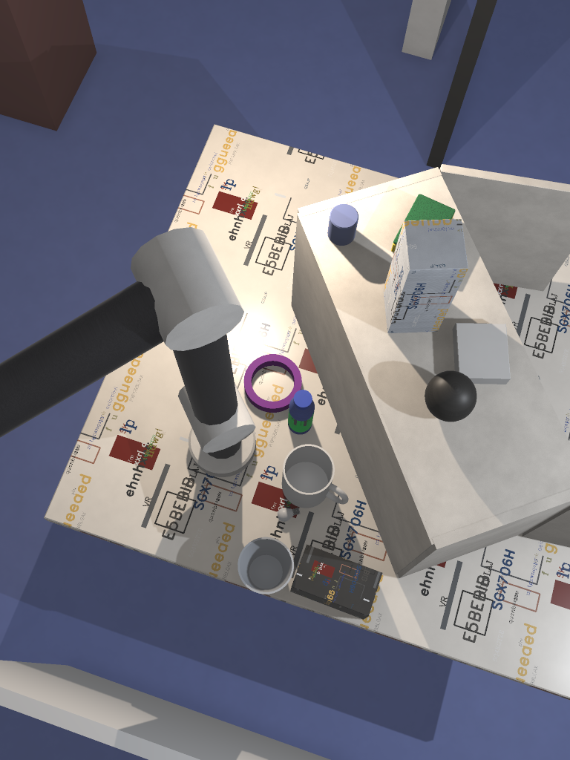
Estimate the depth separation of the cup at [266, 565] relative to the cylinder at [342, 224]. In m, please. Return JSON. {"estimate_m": 0.20}
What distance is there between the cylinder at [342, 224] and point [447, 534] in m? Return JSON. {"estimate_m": 0.45}
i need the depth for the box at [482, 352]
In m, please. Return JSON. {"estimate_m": 1.14}
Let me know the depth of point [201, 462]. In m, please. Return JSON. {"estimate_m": 1.40}
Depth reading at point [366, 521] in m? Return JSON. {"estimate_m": 1.41}
